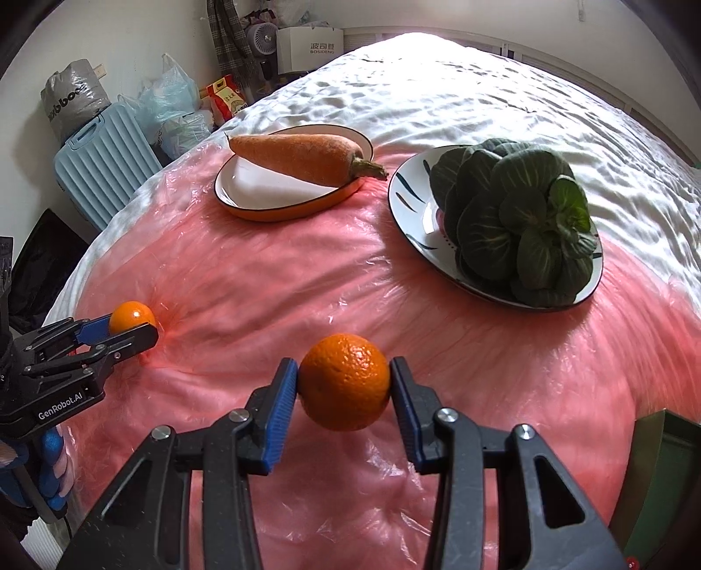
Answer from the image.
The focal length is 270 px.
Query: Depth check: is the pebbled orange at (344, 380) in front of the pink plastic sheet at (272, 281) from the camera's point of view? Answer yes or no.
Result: yes
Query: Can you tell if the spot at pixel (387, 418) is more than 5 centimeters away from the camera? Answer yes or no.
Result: yes
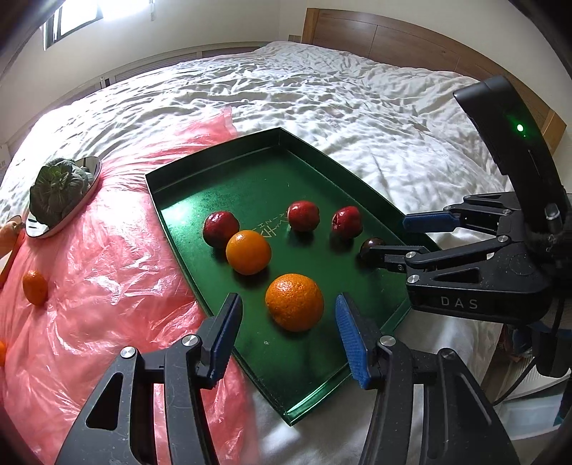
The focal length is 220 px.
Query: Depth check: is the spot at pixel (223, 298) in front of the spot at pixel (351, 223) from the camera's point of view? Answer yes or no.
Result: yes
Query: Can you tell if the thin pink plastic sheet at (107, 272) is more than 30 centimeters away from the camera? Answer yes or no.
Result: no
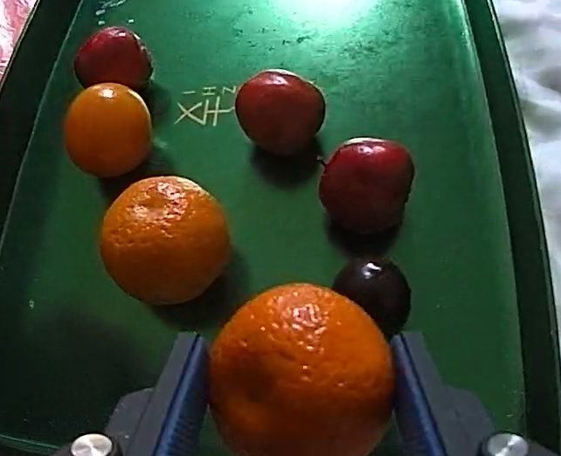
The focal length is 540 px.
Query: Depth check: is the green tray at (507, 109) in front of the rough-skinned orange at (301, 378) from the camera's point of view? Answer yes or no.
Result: no
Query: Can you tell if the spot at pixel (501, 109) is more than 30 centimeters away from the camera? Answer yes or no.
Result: no
